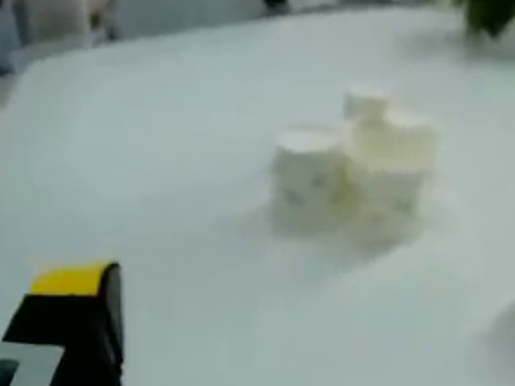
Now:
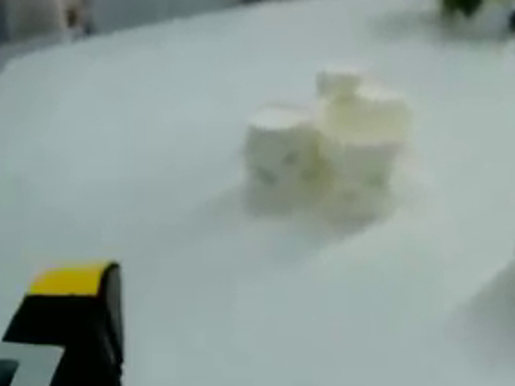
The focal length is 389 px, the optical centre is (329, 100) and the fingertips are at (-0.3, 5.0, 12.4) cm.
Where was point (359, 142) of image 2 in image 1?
[388, 169]
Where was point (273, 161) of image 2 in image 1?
[301, 183]
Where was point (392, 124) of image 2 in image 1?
[420, 151]
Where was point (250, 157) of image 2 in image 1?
[276, 178]
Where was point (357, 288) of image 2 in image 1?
[380, 311]
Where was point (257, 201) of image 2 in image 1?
[282, 221]
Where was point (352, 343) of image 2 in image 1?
[372, 364]
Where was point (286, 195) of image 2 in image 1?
[312, 217]
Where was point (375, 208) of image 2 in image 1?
[402, 231]
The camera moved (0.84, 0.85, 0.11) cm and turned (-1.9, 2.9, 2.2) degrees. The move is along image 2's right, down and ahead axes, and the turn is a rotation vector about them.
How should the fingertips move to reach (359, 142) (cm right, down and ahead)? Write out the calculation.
Match in image 1: (388, 169)
Lens distortion: small
Corrected for the turn = (388, 169) rotated by (1.9, -2.9, -2.2) degrees = (370, 153)
Disparity in x = 370 - 359 = 11 px
Pixels from centre = 370 - 329 = 41 px
Depth = (focal length × move right - pixels from centre × move ahead) / disparity = (389 × 0.84 - 41 × 0.11) / 11 = (326.76 - 4.51) / 11 = 322.25 / 11 = 29.3 cm
Right of the camera = (x - centre x) × depth / focal length = (359 - 329) × 29.3 / 389 = 2.3 cm
Down from the camera = (y - centre y) × depth / focal length = (142 - 100) × 29.3 / 389 = 3.2 cm
Offset = (right, down, depth) - fingertips = (2.3, 3.2, 29.3) - (-0.3, 5.0, 12.4) = (2.6, -1.8, 16.9) cm
If I closed now, would that point be between the fingertips? no
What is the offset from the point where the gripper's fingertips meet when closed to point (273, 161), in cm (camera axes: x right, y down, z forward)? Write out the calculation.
Match in image 1: (301, 183)
Lens distortion: small
Corrected for the turn = (301, 183) rotated by (1.9, -2.9, -2.2) degrees = (284, 171)
Disparity in x = 284 - 273 = 11 px
Pixels from centre = 284 - 329 = -45 px
Depth = (focal length × move right - pixels from centre × move ahead) / disparity = (389 × 0.84 - (-45) × 0.11) / 11 = (326.76 - (-4.95)) / 11 = 331.71 / 11 = 30.2 cm
Right of the camera = (x - centre x) × depth / focal length = (273 - 329) × 30.2 / 389 = -4.3 cm
Down from the camera = (y - centre y) × depth / focal length = (161 - 100) × 30.2 / 389 = 4.7 cm
Offset = (right, down, depth) - fingertips = (-4.3, 4.7, 30.2) - (-0.3, 5.0, 12.4) = (-4.0, -0.3, 17.8) cm
If I closed now, would that point be between the fingertips? no
